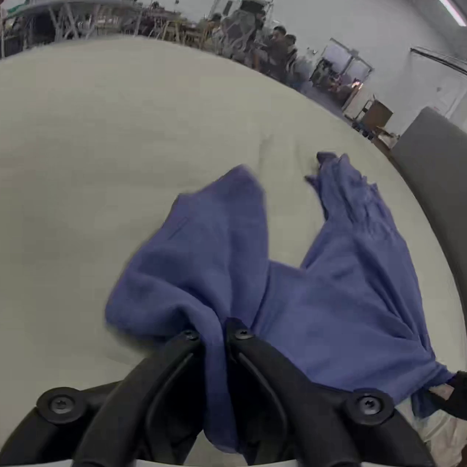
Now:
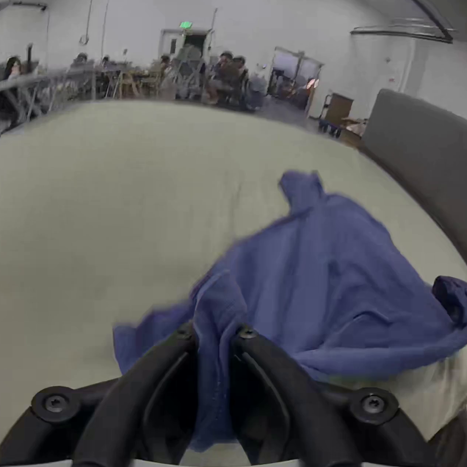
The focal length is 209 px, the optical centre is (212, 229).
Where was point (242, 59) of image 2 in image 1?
[293, 38]
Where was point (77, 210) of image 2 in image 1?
[99, 110]
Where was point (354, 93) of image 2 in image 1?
[395, 107]
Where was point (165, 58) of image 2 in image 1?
[216, 16]
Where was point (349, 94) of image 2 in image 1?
[390, 106]
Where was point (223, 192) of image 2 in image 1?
[258, 136]
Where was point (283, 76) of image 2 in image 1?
[331, 68]
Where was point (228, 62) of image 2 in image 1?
[279, 37]
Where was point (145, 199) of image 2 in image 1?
[176, 117]
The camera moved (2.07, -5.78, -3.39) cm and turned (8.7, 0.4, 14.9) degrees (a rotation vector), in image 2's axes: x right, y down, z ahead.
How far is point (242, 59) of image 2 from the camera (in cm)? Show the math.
Same point in image 1: (293, 38)
Lens distortion: too large to triangulate
Depth ≈ 365.7 cm
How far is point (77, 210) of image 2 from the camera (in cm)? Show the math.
Same point in image 1: (99, 110)
Lens distortion: too large to triangulate
Depth ≈ 30.5 cm
